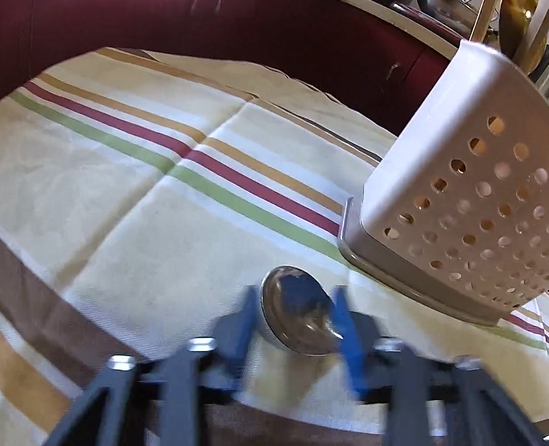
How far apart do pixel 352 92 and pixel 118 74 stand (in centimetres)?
63.9

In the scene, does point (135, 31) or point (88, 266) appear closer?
point (88, 266)

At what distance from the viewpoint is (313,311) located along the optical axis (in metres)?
0.125

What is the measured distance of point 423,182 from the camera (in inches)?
4.60

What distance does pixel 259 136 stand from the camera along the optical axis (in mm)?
218

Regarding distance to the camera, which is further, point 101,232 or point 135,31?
point 135,31

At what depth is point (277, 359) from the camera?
11.5cm

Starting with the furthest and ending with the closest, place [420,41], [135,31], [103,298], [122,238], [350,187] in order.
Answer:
[420,41]
[135,31]
[350,187]
[122,238]
[103,298]

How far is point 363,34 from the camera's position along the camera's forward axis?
22.86 inches

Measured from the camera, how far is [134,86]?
21.2 cm

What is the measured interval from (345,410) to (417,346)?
0.224ft

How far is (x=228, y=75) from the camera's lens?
0.996 feet

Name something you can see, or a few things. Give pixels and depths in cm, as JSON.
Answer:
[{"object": "metal spoon", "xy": [297, 317], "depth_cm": 12.1}, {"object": "caddy", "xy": [485, 207], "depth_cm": 10.5}]

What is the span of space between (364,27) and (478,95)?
0.706 metres

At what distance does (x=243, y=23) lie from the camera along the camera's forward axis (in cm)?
55.7

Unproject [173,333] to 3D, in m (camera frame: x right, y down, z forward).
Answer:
(-0.046, 0.049, 0.107)

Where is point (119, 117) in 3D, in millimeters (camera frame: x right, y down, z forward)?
(-126, -84, 179)

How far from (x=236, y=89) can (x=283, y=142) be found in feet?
0.366
